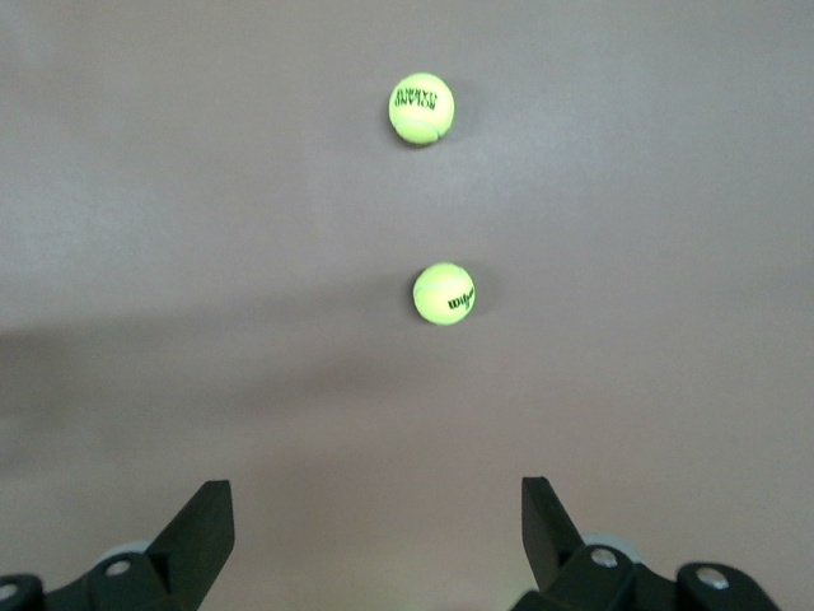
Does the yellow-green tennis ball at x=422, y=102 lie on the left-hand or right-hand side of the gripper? right
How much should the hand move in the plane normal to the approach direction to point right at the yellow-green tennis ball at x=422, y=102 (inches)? 1.0 in to the right and 8.8 in up
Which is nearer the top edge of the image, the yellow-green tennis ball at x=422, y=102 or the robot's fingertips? the yellow-green tennis ball at x=422, y=102
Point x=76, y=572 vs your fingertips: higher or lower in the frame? lower
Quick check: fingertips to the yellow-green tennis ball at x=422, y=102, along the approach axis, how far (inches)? 13.7 in
